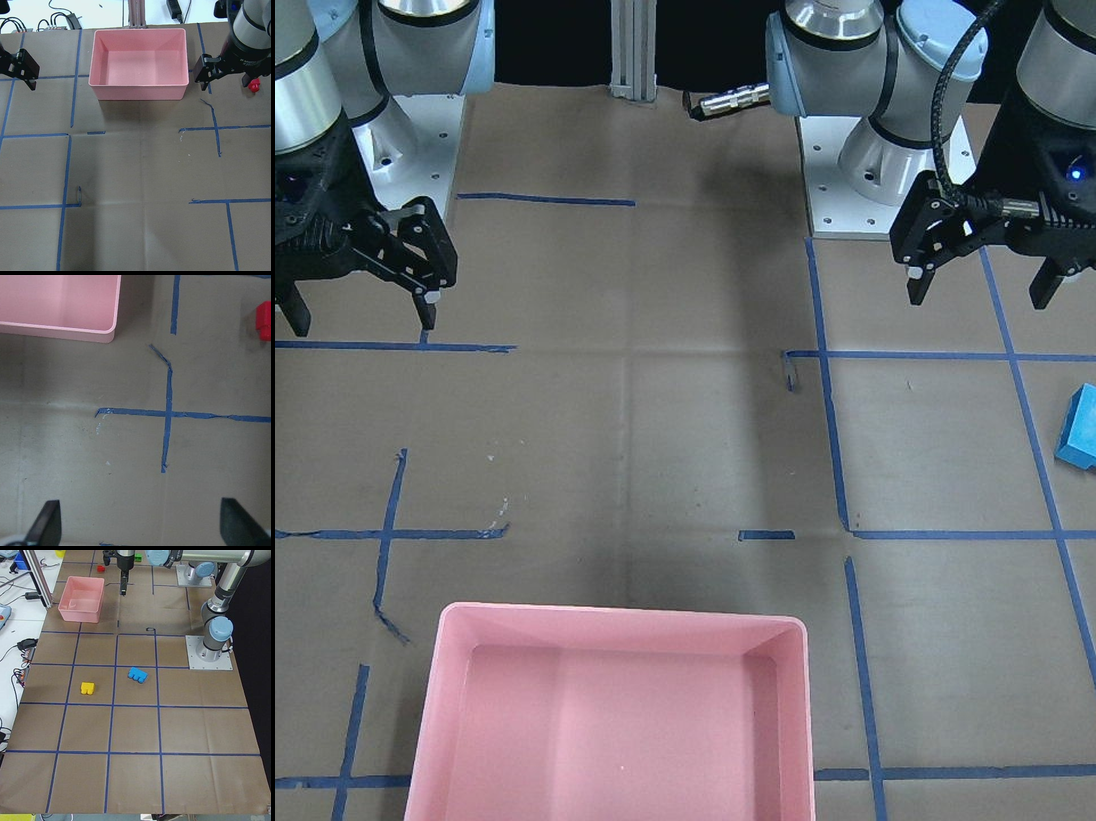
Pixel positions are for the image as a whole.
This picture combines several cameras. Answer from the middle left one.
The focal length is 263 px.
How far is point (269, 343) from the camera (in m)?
0.44
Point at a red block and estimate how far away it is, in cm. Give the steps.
Pixel: (270, 321)
Edges: (270, 301), (270, 341)
Apparent size = 341 − 301 = 40 px
True size ≈ 6.1 cm
Depth = focal length × true size ÷ apparent size = 263 × 6.1 ÷ 40 = 40.1 cm
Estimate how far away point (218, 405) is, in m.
0.44
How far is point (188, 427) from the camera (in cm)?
44.7
